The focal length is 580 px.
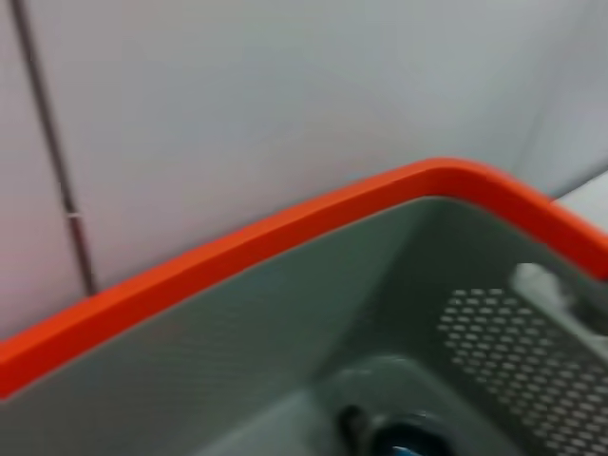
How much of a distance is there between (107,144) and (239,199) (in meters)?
0.088

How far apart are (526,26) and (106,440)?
361mm

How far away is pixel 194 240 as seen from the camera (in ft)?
1.019

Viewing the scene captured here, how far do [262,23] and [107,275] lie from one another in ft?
0.465

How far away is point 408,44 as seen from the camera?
31.8cm

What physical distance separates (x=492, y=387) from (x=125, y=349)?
26.2 cm

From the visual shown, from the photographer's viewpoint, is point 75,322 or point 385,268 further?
point 385,268

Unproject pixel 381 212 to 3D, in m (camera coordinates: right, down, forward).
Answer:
(0.050, -0.012, 0.342)

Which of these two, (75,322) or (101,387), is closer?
(75,322)

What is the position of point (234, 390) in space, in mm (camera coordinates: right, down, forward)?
(-41, 103, 375)

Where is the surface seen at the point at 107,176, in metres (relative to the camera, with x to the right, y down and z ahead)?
(-0.082, -0.024, 0.250)

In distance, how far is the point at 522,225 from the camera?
1.114 ft

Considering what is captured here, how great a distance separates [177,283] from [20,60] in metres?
0.117

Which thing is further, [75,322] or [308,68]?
[308,68]

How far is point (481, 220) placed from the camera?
0.356 metres

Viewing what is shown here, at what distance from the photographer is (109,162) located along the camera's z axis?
0.247 m

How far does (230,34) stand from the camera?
24.2 centimetres

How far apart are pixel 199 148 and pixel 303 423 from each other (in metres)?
0.233

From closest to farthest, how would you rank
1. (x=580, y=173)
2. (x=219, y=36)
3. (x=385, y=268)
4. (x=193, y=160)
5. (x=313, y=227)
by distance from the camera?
1. (x=219, y=36)
2. (x=193, y=160)
3. (x=313, y=227)
4. (x=385, y=268)
5. (x=580, y=173)

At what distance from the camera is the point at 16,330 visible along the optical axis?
27.6cm

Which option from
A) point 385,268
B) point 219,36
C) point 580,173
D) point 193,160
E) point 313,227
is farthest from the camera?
point 580,173

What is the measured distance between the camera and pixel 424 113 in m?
0.371

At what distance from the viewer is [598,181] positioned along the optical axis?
0.656m
